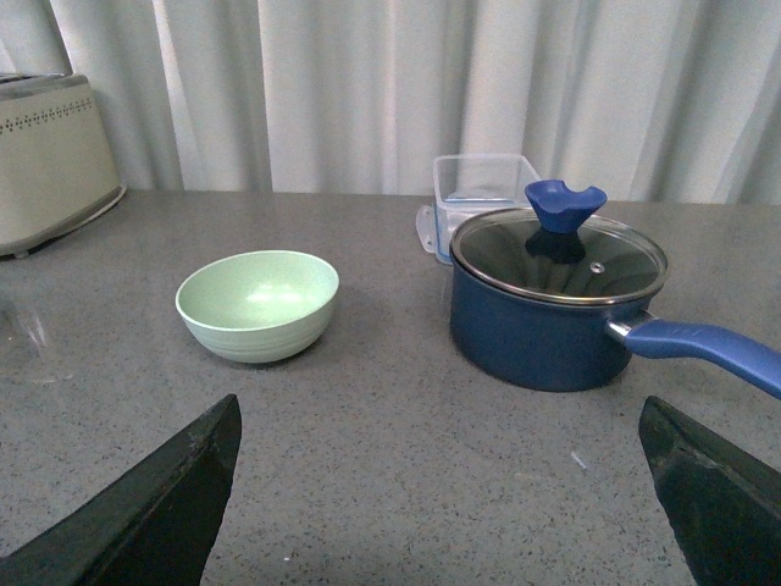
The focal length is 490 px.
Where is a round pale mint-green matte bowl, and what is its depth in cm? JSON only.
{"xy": [259, 305], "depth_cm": 46.5}
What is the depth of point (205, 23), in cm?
66.4
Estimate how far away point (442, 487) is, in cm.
30.4
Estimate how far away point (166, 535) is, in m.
0.073
